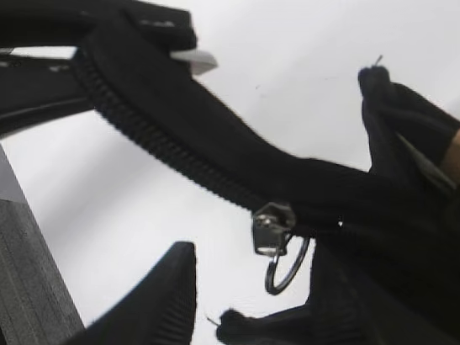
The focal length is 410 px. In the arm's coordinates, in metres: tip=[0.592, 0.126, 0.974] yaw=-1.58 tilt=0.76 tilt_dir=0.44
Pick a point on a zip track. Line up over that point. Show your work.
Zip track: at (154, 117)
Spot straight below the gripper: (355, 282)
Offset right in the picture ≈ -0.006 m
Offset up in the picture ≈ 0.034 m
Picture right, in the arm's axes = (cos(yaw), sin(yaw)) = (cos(-1.58), sin(-1.58)) = (-0.009, -1.000)
Picture up, in the arm's axes = (-sin(yaw), cos(yaw)) = (1.000, -0.009)
Move = offset right · picture right + offset up · picture up = -0.006 · (-0.009, -1.000) + 0.034 · (1.000, -0.009) = (0.034, 0.006) m
Goal = tip + move = (0.592, 0.126) + (0.034, 0.006) = (0.626, 0.132) m
Length of the move = √(0.034² + 0.006²) = 0.035 m
Lined up before the move (within 0.02 m)? 0.035 ≥ 0.02, so no
